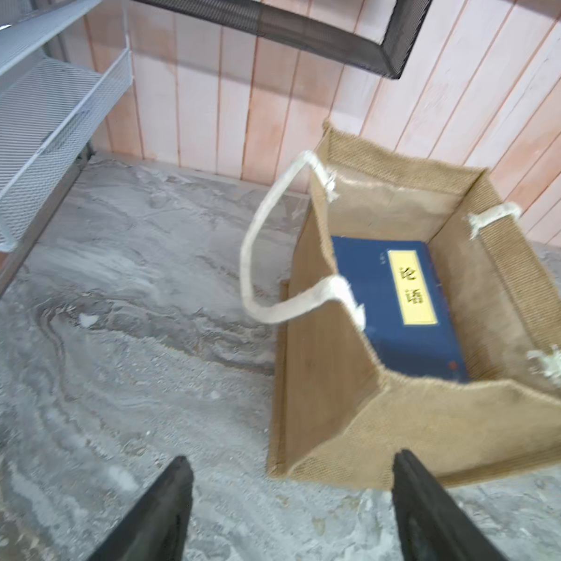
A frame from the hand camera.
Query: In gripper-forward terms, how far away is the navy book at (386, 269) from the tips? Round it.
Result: 25 centimetres
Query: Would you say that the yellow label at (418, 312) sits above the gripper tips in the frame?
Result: yes
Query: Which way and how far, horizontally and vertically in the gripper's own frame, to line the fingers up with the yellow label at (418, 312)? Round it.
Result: right: 12 centimetres; down: 7 centimetres
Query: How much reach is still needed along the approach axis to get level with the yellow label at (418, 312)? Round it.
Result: 20 centimetres
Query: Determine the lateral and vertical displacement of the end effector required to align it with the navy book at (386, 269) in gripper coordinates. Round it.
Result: right: 10 centimetres; down: 5 centimetres
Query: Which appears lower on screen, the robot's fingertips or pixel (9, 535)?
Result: pixel (9, 535)
